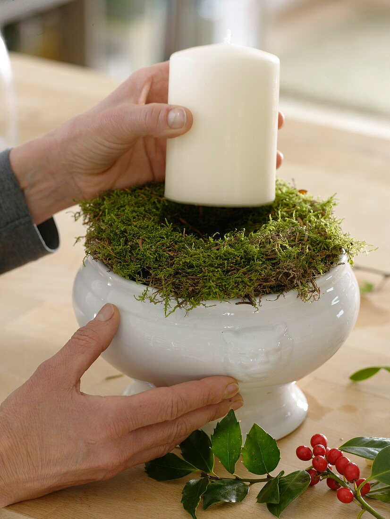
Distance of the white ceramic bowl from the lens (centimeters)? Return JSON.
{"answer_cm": 65.1}
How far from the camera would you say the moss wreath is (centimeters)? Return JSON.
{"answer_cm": 67.1}
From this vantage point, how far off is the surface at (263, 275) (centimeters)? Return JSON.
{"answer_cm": 64.6}
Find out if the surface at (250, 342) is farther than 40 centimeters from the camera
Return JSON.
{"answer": true}
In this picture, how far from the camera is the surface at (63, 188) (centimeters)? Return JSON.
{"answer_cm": 90.9}
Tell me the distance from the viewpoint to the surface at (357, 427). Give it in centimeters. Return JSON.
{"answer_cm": 75.7}
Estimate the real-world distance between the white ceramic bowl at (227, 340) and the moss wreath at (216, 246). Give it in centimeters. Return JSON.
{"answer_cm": 7.1}
